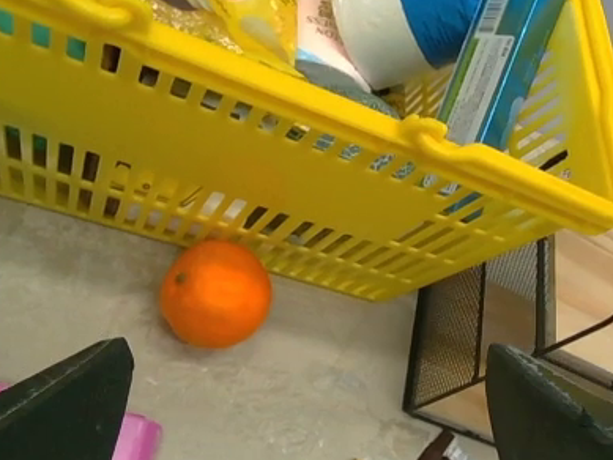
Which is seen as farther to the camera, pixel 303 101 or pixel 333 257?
pixel 333 257

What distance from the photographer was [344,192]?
0.367 m

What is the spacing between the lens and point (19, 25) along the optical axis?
0.900 feet

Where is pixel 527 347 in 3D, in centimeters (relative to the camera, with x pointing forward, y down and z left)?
(41.6, 8.2, -15.4)

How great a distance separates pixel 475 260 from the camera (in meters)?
0.429

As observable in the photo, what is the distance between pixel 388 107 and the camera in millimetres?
507

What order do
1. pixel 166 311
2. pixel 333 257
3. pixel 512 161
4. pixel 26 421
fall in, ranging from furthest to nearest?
1. pixel 333 257
2. pixel 166 311
3. pixel 512 161
4. pixel 26 421

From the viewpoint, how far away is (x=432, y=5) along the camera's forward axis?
1.504ft

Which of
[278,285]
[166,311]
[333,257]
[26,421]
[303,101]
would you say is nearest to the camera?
[26,421]

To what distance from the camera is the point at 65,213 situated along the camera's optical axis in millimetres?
444

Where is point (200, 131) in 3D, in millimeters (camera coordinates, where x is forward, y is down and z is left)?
(329, -52, 55)

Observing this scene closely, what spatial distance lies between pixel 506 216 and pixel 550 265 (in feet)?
0.240

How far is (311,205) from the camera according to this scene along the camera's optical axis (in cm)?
38.6

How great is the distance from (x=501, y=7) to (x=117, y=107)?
0.285m

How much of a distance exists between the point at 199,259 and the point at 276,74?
168 millimetres

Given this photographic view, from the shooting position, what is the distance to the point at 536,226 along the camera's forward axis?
366 mm

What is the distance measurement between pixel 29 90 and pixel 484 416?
0.420m

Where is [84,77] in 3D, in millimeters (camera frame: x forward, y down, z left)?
(302, -73, 106)

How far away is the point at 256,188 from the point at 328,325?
6.82 inches

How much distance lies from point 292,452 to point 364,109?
271 millimetres

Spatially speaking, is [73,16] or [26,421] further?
[73,16]

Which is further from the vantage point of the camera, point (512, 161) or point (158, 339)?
point (158, 339)

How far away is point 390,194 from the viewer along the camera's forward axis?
1.177 feet
